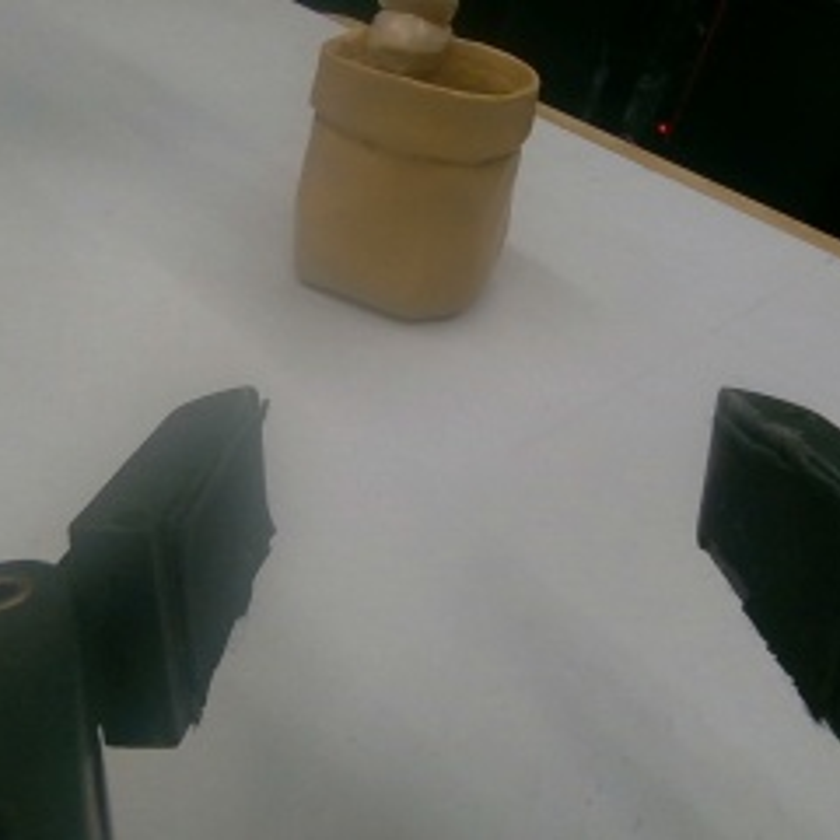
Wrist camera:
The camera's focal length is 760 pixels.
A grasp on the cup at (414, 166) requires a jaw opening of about 3 inches.
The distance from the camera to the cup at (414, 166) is 9 inches.
